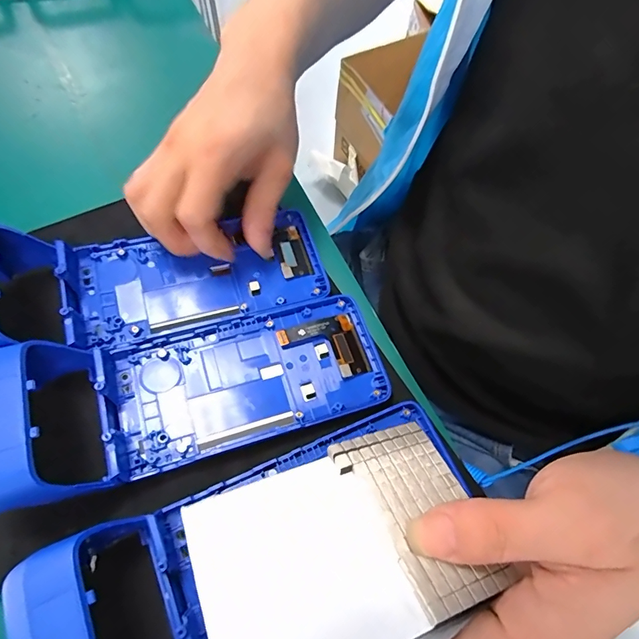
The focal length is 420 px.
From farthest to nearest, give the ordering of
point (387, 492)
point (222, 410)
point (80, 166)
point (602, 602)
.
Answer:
1. point (80, 166)
2. point (222, 410)
3. point (387, 492)
4. point (602, 602)

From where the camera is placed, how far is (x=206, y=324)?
276 millimetres

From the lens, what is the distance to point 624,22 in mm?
163

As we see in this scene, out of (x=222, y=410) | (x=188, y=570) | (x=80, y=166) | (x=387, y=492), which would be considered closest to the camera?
(x=387, y=492)

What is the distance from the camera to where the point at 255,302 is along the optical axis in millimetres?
286

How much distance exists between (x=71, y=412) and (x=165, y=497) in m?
0.08

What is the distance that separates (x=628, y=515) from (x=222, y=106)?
275 mm

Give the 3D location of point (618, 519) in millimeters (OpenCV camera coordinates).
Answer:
(100, 67, 133)

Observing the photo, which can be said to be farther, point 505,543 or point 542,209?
point 542,209

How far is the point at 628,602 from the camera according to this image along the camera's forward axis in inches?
5.11

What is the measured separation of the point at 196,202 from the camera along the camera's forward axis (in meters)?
0.25

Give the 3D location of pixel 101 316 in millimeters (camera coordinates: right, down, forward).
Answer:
(-141, -1, 275)

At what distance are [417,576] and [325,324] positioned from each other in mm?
163

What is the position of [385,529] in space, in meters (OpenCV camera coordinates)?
(0.027, 0.085, 0.162)

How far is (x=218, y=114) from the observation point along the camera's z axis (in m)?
0.25

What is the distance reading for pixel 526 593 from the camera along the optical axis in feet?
0.47

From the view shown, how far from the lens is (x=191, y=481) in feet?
0.78

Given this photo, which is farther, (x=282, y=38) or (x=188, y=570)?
(x=282, y=38)

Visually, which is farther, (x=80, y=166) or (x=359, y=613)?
(x=80, y=166)

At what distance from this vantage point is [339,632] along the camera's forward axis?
13.5 cm

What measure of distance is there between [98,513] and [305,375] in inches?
5.46

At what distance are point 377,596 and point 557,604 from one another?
6.1 cm

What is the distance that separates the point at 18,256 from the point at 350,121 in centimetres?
103.6
